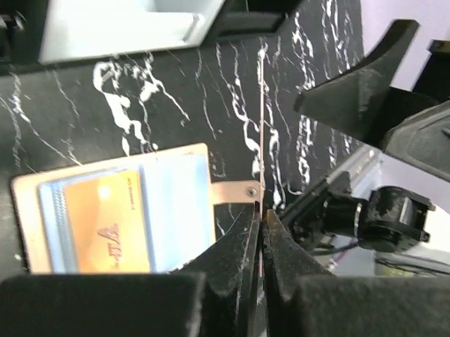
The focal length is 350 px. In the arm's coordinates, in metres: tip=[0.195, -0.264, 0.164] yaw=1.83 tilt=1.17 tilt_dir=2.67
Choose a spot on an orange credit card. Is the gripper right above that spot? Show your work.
Orange credit card: at (105, 211)
Spot straight below the gripper: (83, 185)
Offset right in the image ≈ 0.013 m
Offset up in the image ≈ -0.020 m
Image right, in the arm's axes = (cos(yaw), sin(yaw)) = (cos(1.83), sin(1.83)) = (-0.256, 0.967)
Image up, in the arm's axes = (-sin(yaw), cos(yaw)) = (-0.967, -0.256)
Move = offset right × image right + offset up × image up = 0.013 × (-0.256, 0.967) + (-0.020) × (-0.967, -0.256) = (0.016, 0.018) m
New position = tip + move = (0.195, -0.264) + (0.016, 0.018) = (0.211, -0.246) m
Distance to move = √(0.016² + 0.018²) = 0.024 m
Lined up (within 0.02 m)? 0.024 ≥ 0.02, so no
